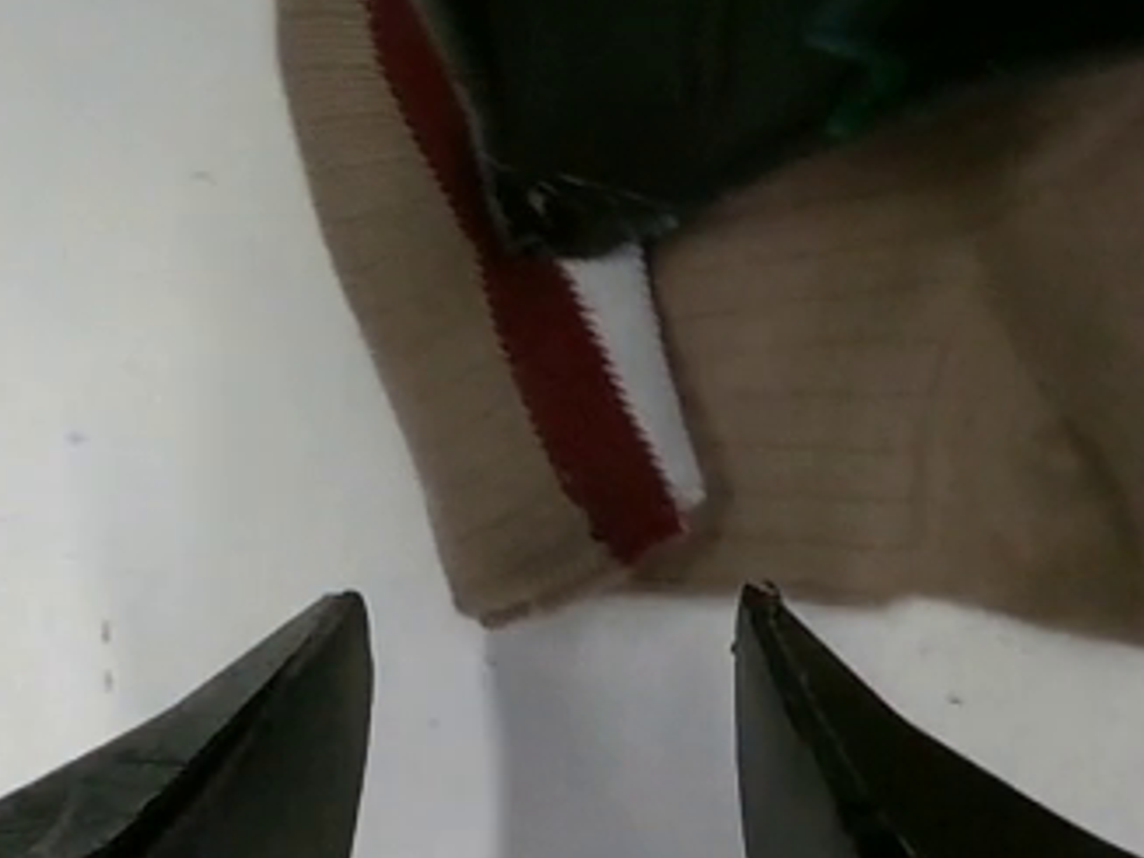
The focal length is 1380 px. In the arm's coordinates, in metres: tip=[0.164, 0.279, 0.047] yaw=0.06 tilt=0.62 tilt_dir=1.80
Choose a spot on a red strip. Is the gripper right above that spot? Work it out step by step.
Red strip: pixel (592, 446)
Going straight down, the gripper lands at: (556, 606)
Offset right in the image ≈ 0.003 m
Offset up in the image ≈ 0.019 m
Image right, in the arm's axes = (cos(yaw), sin(yaw)) = (cos(0.06), sin(0.06)) = (0.998, 0.060)
Image up, in the arm's axes = (-sin(yaw), cos(yaw)) = (-0.060, 0.998)
Move = offset right × image right + offset up × image up = 0.003 × (0.998, 0.060) + 0.019 × (-0.060, 0.998) = (0.002, 0.019) m
Goal = tip + move = (0.164, 0.279) + (0.002, 0.019) = (0.166, 0.298) m
Length of the move = √(0.002² + 0.019²) = 0.019 m
Lined up (within 0.02 m)? 0.019 < 0.02, so yes
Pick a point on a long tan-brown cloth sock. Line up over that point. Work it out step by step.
Long tan-brown cloth sock: pixel (1030, 351)
Going straight down, the gripper lands at: (556, 606)
Offset right in the image ≈ 0.055 m
Offset up in the image ≈ 0.026 m
Image right, in the arm's axes = (cos(yaw), sin(yaw)) = (cos(0.06), sin(0.06)) = (0.998, 0.060)
Image up, in the arm's axes = (-sin(yaw), cos(yaw)) = (-0.060, 0.998)
Move = offset right × image right + offset up × image up = 0.055 × (0.998, 0.060) + 0.026 × (-0.060, 0.998) = (0.053, 0.029) m
Goal = tip + move = (0.164, 0.279) + (0.053, 0.029) = (0.217, 0.308) m
Length of the move = √(0.053² + 0.029²) = 0.060 m
Lined up before moving (within 0.02 m)? 0.060 ≥ 0.02, so no
